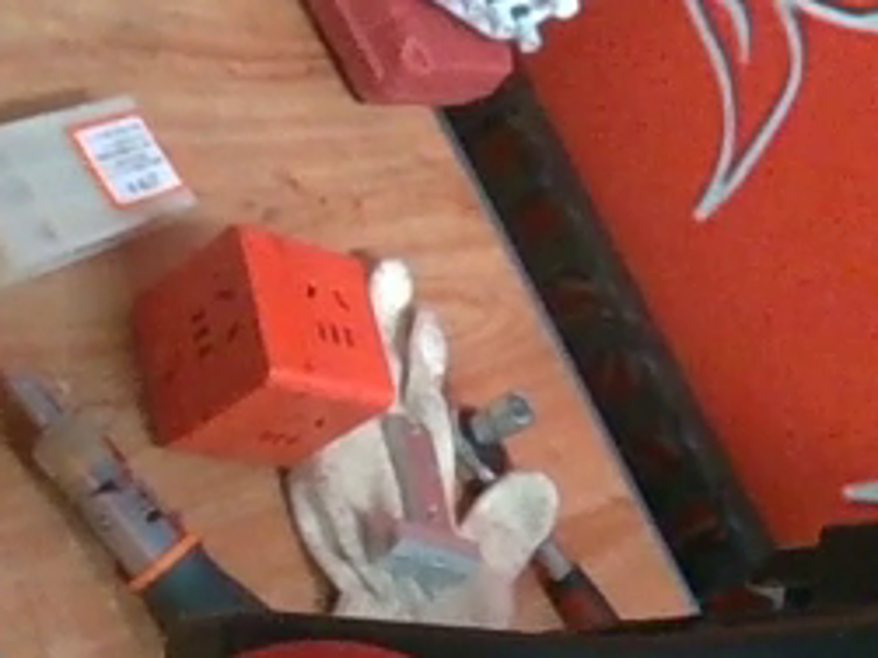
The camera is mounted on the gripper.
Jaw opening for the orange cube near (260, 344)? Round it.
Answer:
My estimate is 8 cm.
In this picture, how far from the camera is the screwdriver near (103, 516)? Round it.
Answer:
I'd estimate 41 cm.
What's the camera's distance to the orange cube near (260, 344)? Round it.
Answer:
Around 43 cm.
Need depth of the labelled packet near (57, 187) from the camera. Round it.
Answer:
I'd say 46 cm.
